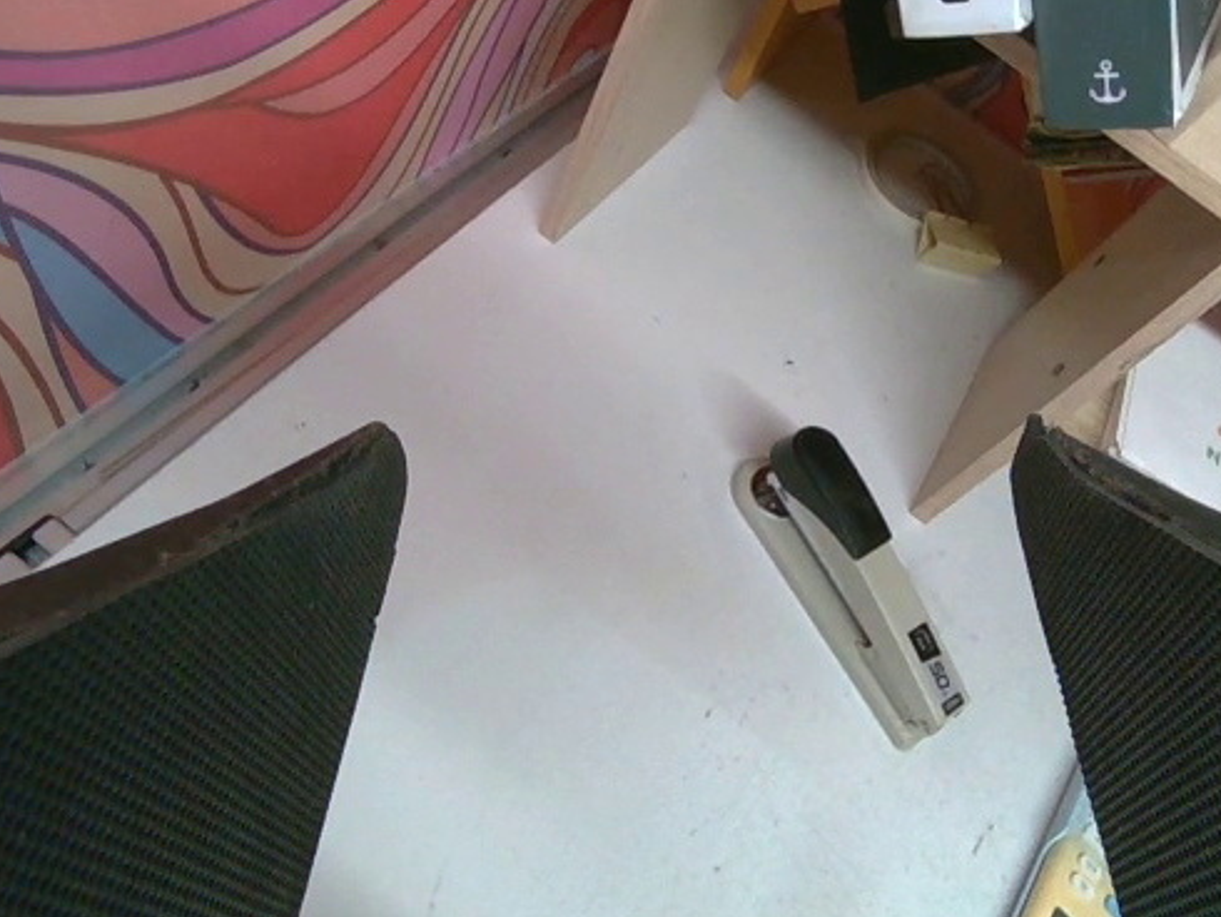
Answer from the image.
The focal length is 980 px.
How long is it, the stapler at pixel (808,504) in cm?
14.3 centimeters

